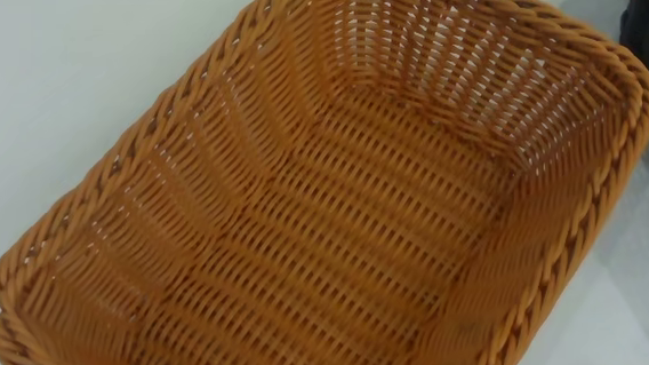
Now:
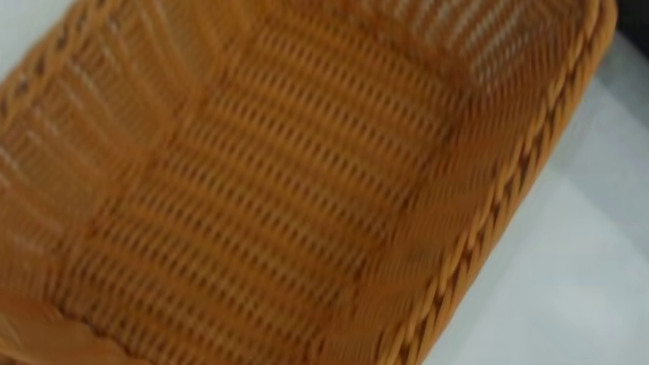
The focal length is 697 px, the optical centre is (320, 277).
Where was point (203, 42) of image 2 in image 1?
[273, 128]
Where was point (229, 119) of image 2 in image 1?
[293, 195]
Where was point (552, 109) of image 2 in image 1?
[598, 194]
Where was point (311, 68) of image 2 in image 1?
[370, 149]
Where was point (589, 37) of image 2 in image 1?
[632, 127]
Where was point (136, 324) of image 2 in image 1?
out of view
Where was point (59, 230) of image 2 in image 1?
[139, 295]
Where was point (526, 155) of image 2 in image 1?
[573, 236]
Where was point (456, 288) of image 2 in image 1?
[505, 362]
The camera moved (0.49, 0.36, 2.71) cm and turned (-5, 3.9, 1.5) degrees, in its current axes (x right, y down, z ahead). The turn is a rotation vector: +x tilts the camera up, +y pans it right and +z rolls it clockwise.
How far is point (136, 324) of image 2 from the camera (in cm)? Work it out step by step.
Match in image 1: out of view, so can't triangulate
Depth ≈ 38.1 cm
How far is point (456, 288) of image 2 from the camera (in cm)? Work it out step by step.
Match in image 1: (505, 362)
Lens distortion: small
Corrected for the turn = (505, 362) rotated by (5, -3.9, -1.5) degrees = (455, 296)
Parallax in y = 296 - 288 = 8 px, too small to triangulate
Depth ≈ 30.8 cm
